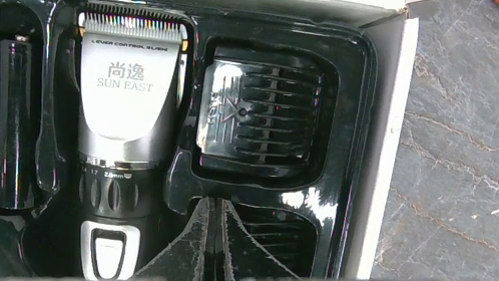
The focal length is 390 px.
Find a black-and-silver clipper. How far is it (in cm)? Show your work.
Pixel: (133, 62)
Edge pixels: (79, 143), (172, 143)
Apparent size = 172 - 79 = 93 px
Physical size: about 3.6 cm
Depth = focal length * physical size / apparent size = 390 * 3.6 / 93 = 15.1 cm
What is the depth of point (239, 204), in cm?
15.5
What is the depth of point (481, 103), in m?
0.198
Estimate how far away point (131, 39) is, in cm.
15.4
